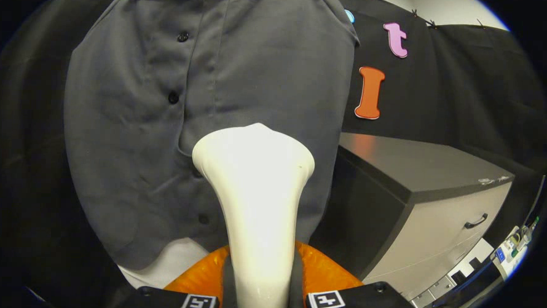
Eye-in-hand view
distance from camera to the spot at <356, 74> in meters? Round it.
approximately 0.93 m
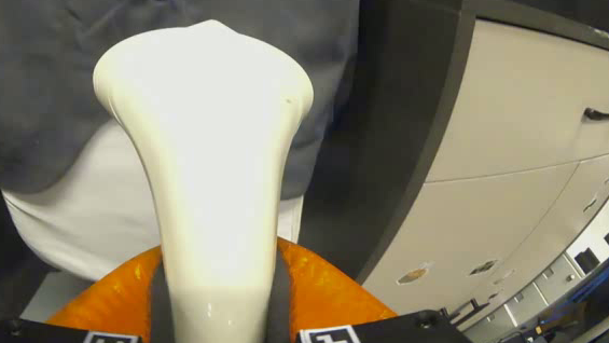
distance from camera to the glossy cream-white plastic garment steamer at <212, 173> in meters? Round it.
approximately 0.12 m
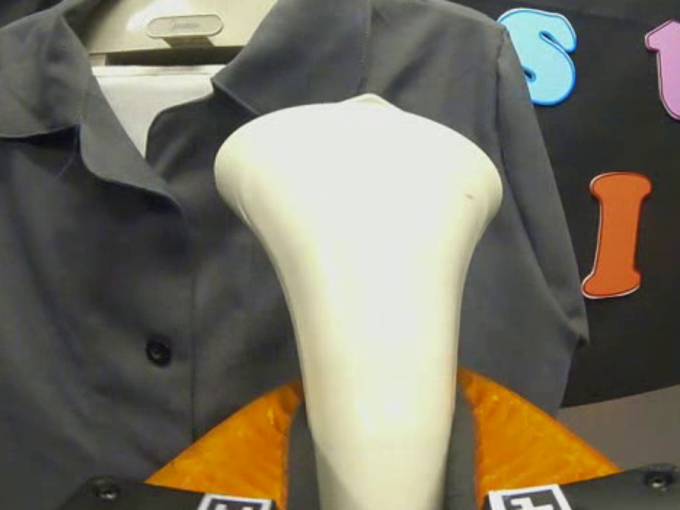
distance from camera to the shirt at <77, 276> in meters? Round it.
approximately 0.24 m
